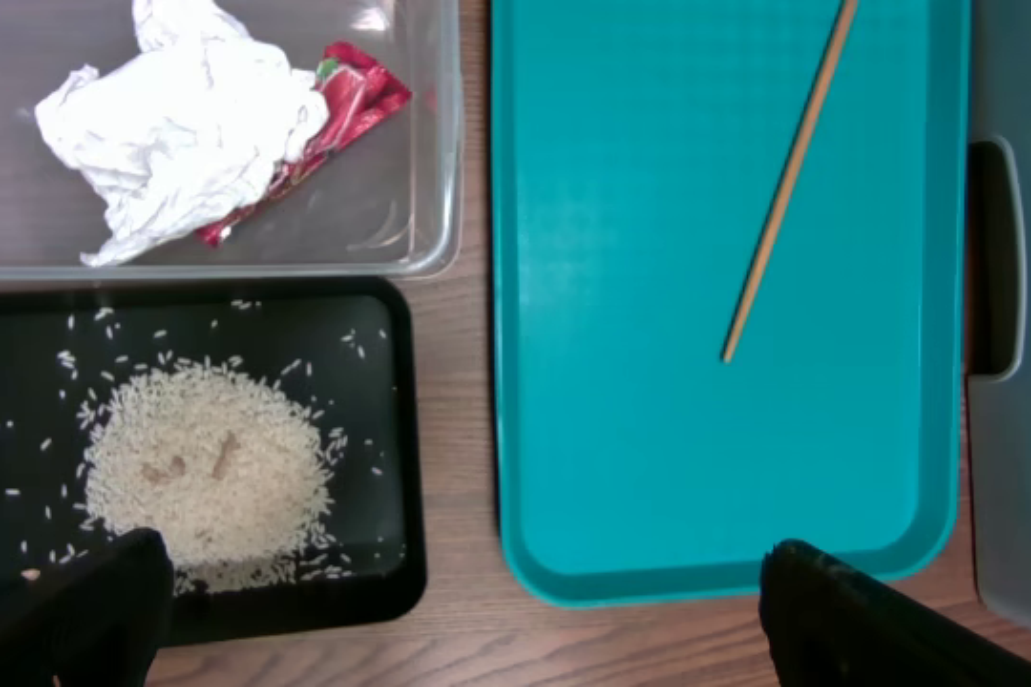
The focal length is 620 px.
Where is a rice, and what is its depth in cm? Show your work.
Pixel: (231, 499)
Edges: (102, 430), (313, 532)
Apparent size = sqrt((313 - 102)**2 + (532 - 430)**2) = 234 px
Physical size ~ 13.1 cm
Depth = focal length * physical size / apparent size = 620 * 13.1 / 234 = 34.7 cm
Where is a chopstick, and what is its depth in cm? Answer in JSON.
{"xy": [808, 123], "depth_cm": 38.6}
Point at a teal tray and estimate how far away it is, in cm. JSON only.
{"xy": [682, 458], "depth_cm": 39.0}
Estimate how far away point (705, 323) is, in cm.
38.6
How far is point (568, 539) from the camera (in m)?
0.383
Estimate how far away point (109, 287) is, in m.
0.320
